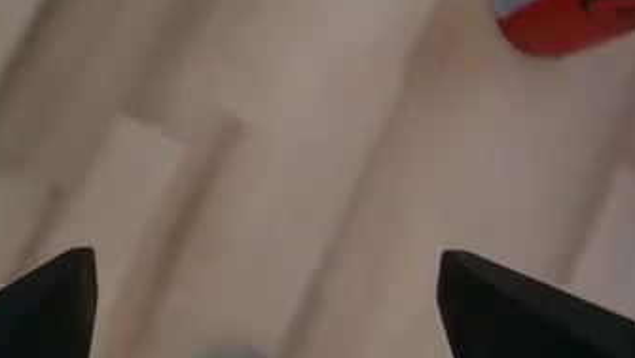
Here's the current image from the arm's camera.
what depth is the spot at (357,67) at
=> About 357 millimetres.
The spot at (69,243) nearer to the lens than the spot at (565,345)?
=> No.
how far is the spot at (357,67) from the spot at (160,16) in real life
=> About 115 millimetres.
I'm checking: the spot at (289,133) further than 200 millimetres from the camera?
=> Yes.
